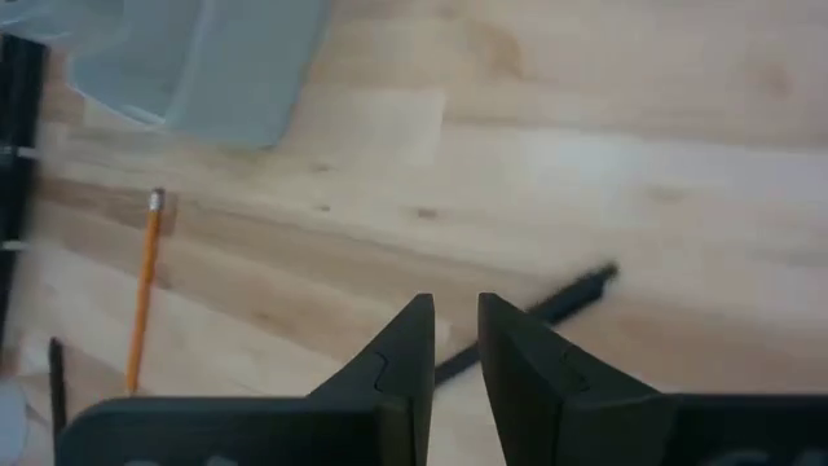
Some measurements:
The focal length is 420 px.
If the gripper moves 110mm in the direction it points, is it still short of the pencil at (157, 196), or not?
A) No B) Yes
B

Looking down from my wrist, is the pencil at (157, 196) off to my left?
A) Yes B) No
A

